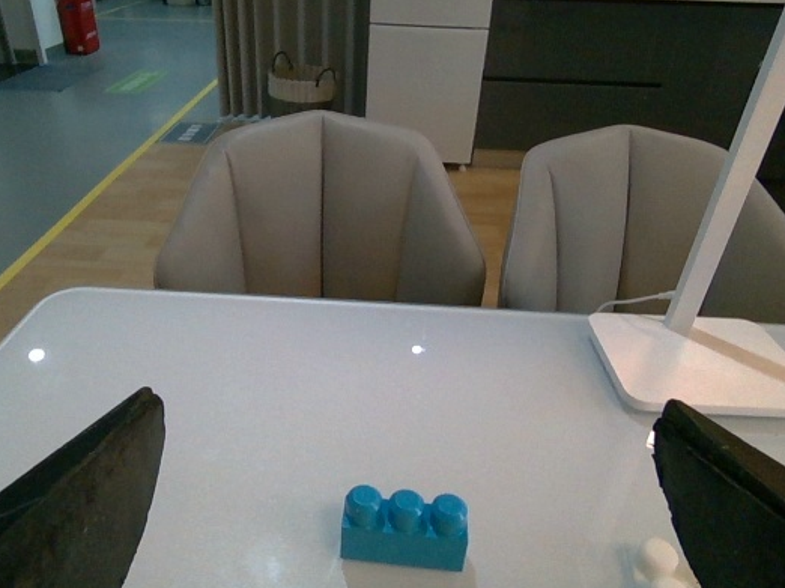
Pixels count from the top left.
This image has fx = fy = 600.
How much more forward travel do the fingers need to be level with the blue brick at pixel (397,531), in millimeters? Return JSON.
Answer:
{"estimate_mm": 218}
